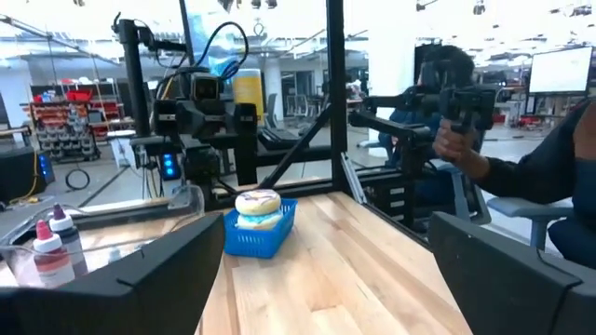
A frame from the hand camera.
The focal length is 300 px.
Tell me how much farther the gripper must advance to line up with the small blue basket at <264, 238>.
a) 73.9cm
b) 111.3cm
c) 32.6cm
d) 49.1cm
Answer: c
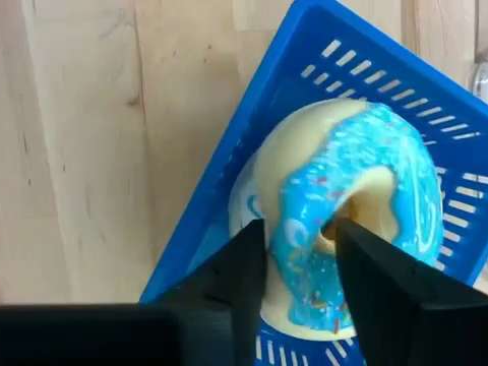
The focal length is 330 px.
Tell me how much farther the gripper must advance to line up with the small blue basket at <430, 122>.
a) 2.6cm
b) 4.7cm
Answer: b
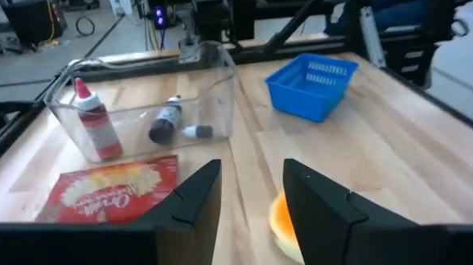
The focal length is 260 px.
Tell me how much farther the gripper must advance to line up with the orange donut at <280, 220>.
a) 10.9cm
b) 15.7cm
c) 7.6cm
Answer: a
